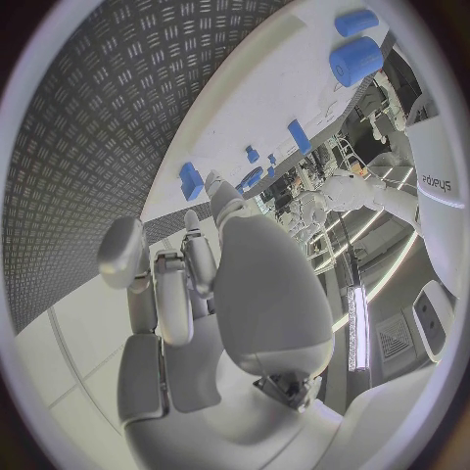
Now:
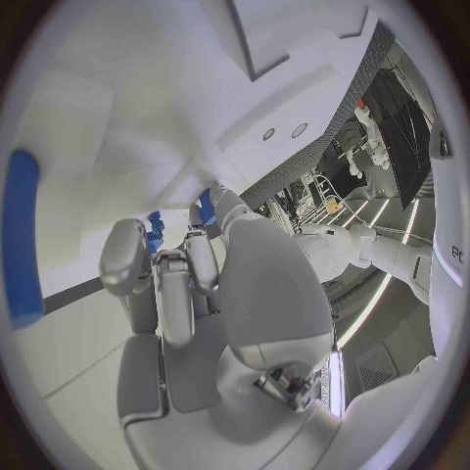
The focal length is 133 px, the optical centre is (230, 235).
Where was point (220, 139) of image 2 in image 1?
[304, 125]
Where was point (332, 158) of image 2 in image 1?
[354, 121]
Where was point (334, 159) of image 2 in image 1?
[356, 122]
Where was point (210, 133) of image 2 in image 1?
[304, 124]
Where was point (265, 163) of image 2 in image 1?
[312, 133]
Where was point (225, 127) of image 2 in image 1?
[307, 122]
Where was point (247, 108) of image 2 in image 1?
[315, 116]
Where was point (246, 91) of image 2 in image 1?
[317, 113]
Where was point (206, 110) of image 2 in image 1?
[307, 118]
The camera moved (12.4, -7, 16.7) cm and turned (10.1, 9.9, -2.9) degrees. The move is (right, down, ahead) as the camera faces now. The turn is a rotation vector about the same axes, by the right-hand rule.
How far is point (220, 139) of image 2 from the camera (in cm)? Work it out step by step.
Same point in image 1: (304, 125)
Lens distortion: too large to triangulate
Depth by eye ≈ 9.1 cm
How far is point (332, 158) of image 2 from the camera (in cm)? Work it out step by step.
Same point in image 1: (354, 121)
Lens distortion: too large to triangulate
Depth by eye ≈ 199.3 cm
